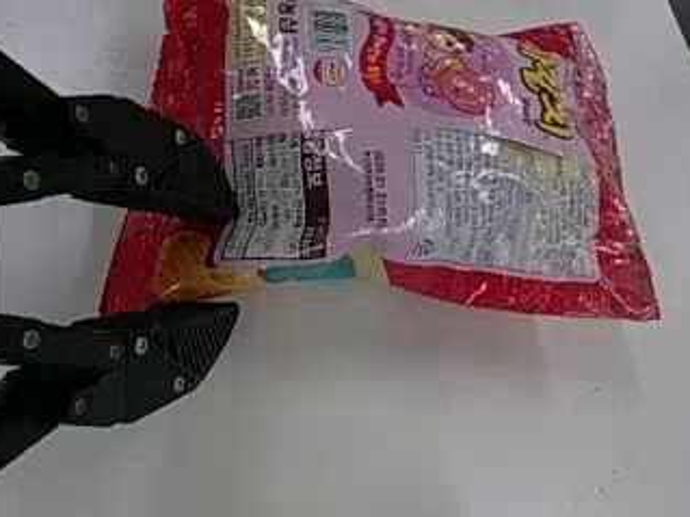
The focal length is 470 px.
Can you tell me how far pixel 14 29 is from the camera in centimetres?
24.5

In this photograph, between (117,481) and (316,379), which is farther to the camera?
(316,379)

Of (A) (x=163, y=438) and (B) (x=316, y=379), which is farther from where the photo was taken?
(B) (x=316, y=379)

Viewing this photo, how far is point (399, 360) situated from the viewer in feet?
0.733

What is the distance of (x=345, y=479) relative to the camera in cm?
19.7

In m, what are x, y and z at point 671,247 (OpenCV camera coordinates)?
(0.229, -0.008, 0.308)

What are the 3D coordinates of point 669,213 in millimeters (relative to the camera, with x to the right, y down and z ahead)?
(236, -33, 321)

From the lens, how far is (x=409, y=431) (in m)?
0.212

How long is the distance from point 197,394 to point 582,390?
19.6 cm

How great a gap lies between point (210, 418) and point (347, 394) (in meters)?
0.057

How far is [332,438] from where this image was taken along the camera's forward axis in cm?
20.2

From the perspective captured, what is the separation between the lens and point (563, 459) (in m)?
0.227

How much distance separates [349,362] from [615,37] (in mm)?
375

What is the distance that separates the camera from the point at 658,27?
41.3 centimetres

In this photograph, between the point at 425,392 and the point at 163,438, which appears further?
the point at 425,392

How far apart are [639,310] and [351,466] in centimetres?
16.4

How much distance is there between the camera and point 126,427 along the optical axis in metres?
0.184

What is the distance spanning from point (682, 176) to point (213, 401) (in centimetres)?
36.9

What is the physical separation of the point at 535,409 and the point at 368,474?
3.72 inches

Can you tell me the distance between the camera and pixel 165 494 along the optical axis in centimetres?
17.9

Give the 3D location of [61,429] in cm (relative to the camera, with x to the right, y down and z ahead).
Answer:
(-10.2, 6.2, 17.8)
